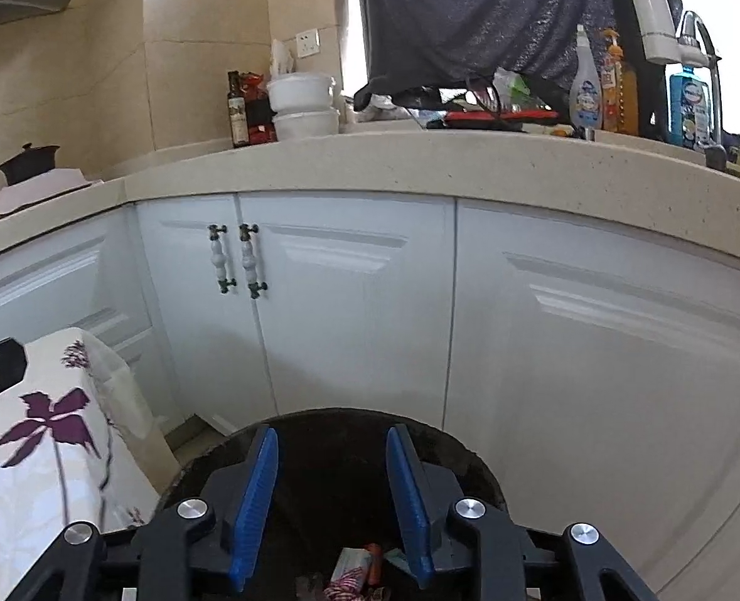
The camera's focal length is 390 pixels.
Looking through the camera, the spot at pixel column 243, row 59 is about 95.9 cm away.
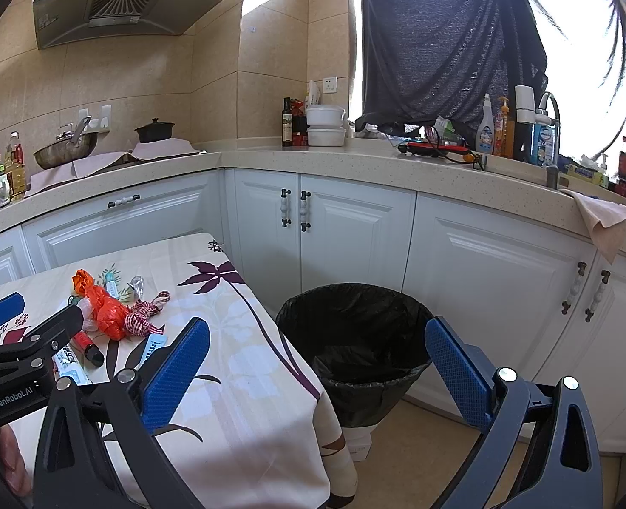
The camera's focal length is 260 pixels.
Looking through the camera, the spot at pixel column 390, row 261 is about 62.8 cm away.
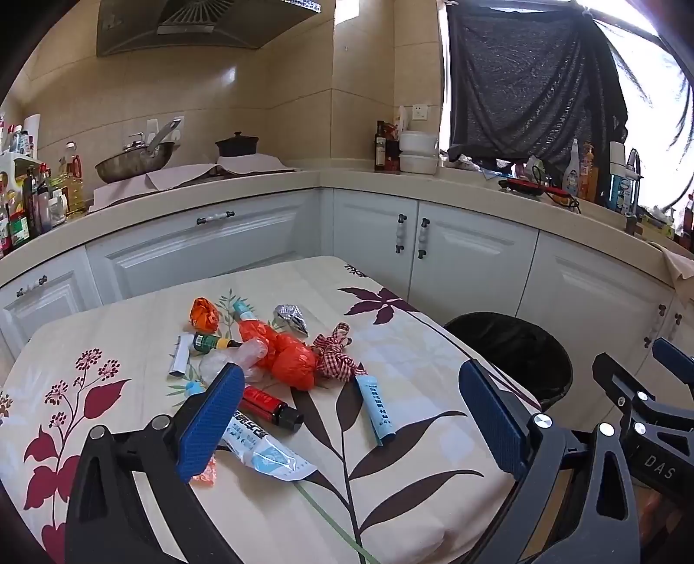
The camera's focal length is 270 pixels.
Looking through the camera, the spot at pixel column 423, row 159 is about 103.1 cm away.
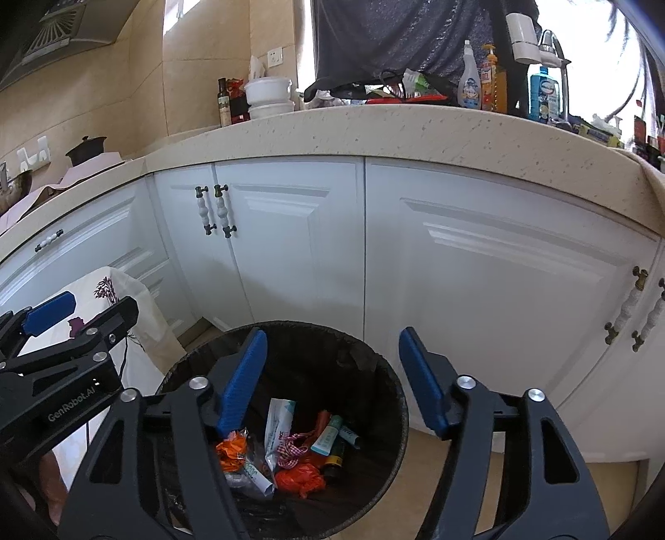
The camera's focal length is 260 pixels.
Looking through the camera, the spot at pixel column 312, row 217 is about 39.7 cm away.
